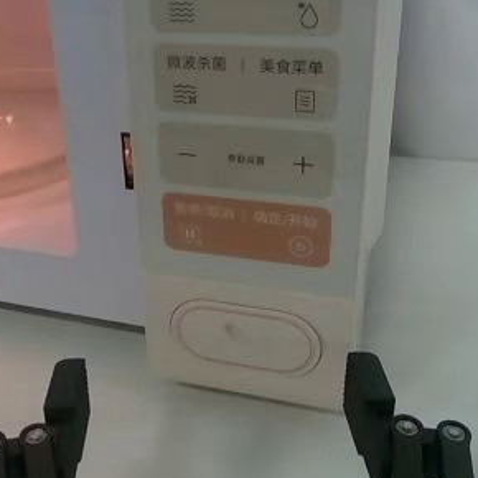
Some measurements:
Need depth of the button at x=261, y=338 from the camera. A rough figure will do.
Close to 246 millimeters.
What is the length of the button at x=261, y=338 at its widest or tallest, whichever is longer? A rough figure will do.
I'd say 57 millimeters.
